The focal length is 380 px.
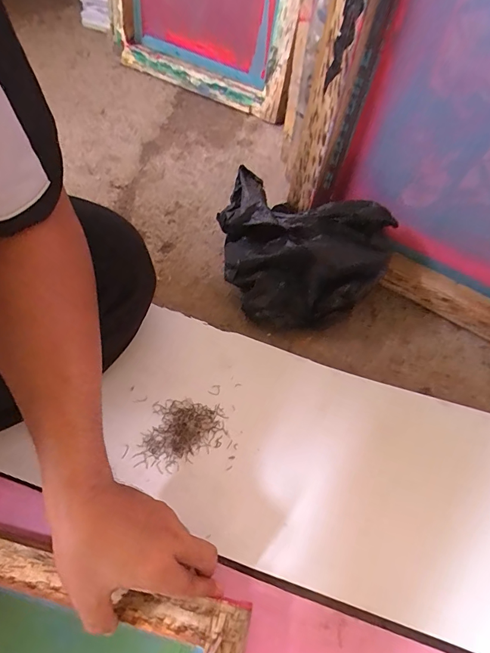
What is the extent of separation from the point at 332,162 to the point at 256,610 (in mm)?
506

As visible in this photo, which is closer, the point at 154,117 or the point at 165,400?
the point at 165,400

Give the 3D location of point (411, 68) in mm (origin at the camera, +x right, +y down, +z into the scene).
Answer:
(197, -306, 455)

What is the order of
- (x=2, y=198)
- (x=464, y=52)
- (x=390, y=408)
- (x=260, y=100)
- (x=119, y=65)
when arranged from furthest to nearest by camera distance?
(x=119, y=65)
(x=260, y=100)
(x=390, y=408)
(x=464, y=52)
(x=2, y=198)

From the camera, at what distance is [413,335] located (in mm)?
500

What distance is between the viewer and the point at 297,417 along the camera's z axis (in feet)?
1.486

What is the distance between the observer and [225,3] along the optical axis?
0.622 metres

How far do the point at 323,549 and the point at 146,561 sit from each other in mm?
182

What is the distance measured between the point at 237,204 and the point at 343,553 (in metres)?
0.398

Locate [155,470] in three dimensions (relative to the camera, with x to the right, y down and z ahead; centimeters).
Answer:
(-9.7, 15.8, 42.0)

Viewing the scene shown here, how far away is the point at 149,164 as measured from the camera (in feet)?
2.071

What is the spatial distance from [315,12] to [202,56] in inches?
11.60

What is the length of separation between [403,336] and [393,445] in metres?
0.144

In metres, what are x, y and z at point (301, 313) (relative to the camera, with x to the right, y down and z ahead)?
(0.074, -0.018, 0.503)

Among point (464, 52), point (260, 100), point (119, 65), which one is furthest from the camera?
point (119, 65)

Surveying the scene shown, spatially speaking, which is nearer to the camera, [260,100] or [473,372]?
[473,372]

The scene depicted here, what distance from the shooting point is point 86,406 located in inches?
12.54

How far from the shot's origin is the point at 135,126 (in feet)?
2.162

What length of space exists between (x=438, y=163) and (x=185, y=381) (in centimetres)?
38.3

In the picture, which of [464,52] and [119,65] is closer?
[464,52]

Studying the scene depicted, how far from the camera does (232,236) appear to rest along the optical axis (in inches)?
19.29

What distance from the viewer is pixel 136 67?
0.711 meters

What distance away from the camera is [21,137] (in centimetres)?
23.6
